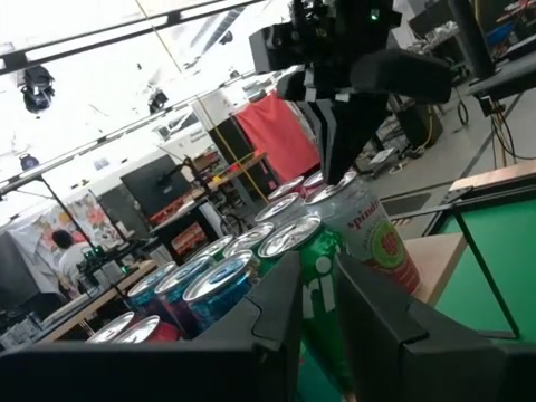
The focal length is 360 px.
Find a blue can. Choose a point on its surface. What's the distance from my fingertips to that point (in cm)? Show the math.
Where the fingertips would meet: at (318, 267), depth: about 11.0 cm
Blue can: at (220, 288), depth: about 21.5 cm
Ahead = object depth - fingertip depth = 21.5 - 11.0 = 10.5 cm
Right of the fingertips: about -4.8 cm
Down from the fingertips: about 3.1 cm
Straight-line distance = sqrt(ahead^2 + right^2 + down^2) = sqrt(10.5^2 + (-4.8)^2 + 3.1^2) = 12.0 cm
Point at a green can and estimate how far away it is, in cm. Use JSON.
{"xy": [305, 238], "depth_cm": 24.0}
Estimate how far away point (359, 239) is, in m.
0.294
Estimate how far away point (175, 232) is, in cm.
338.3
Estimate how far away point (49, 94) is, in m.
3.836
